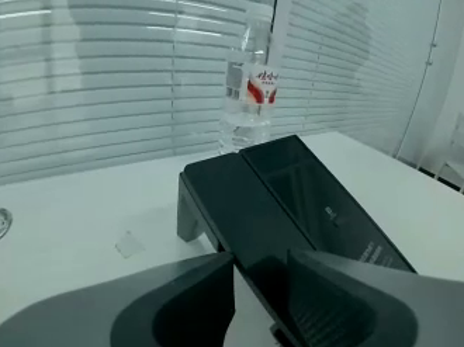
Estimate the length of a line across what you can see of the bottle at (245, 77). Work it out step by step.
True size ≈ 6.0 cm
Edge pixels: (226, 76), (276, 81)
Size in the image = √((276 − 226)² + (81 − 76)²) = 50 px
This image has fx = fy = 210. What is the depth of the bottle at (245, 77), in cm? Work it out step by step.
Distance = focal length × true size / size in the image = 210 × 6.0 / 50 = 25.2 cm
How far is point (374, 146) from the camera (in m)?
0.910
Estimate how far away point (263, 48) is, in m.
0.233
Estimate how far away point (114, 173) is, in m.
0.271
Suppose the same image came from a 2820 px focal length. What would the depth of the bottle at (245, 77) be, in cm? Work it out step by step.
Distance = focal length × true size / size in the image = 2820 × 6.0 / 50 = 338.4 cm
